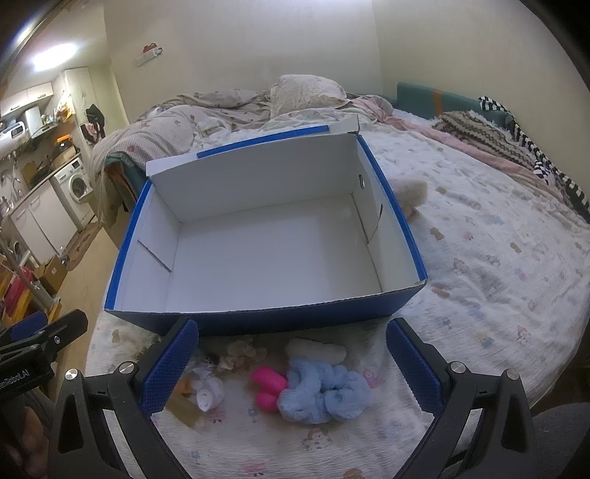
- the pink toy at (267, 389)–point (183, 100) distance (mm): 1750
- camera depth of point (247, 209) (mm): 392
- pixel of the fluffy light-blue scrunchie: (325, 394)
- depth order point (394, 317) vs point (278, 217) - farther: point (278, 217)
